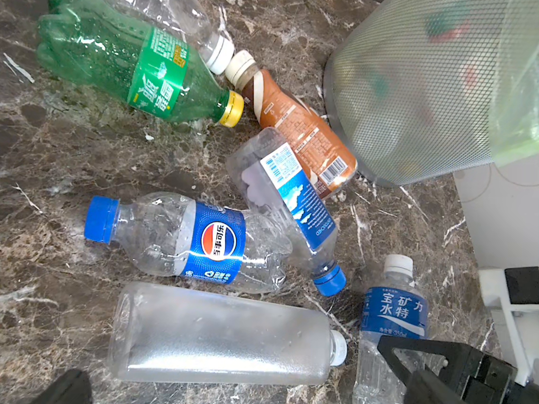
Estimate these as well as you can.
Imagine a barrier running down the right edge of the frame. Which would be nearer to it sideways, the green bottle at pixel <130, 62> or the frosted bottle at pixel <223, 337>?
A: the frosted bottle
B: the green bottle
A: the frosted bottle

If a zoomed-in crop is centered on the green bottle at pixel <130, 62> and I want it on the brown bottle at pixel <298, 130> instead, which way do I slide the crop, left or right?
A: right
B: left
A: right

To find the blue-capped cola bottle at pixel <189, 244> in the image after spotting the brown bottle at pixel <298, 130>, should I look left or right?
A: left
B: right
A: left

